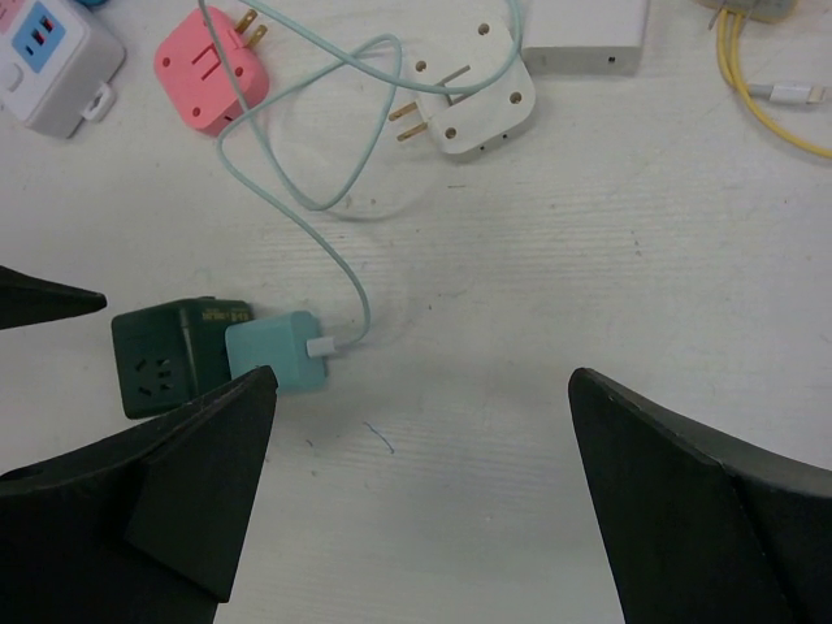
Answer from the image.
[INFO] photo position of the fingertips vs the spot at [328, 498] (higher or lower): Higher.
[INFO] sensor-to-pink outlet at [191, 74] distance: 12 inches.
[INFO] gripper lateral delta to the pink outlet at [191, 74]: Left: 5 inches.
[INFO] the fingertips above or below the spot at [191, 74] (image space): Below.
